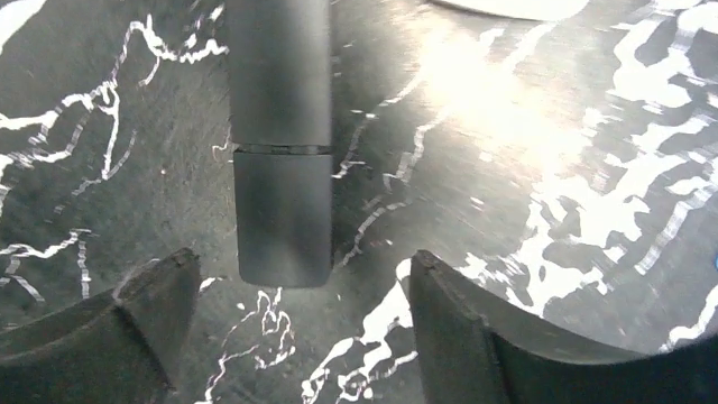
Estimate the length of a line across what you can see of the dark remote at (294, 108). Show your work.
Real size: about 3.7 cm
Opposite edges: (230, 108), (331, 108)
Size in the image = 331 - 230 = 101 px
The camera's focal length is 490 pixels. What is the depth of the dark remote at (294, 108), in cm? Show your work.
Depth = focal length * real size / size in the image = 490 * 3.7 / 101 = 18.0 cm
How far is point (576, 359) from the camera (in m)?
0.06
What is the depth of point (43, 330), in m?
0.09
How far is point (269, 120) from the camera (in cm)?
18.0
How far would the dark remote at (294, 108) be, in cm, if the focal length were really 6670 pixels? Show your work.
Depth = focal length * real size / size in the image = 6670 * 3.7 / 101 = 244.3 cm
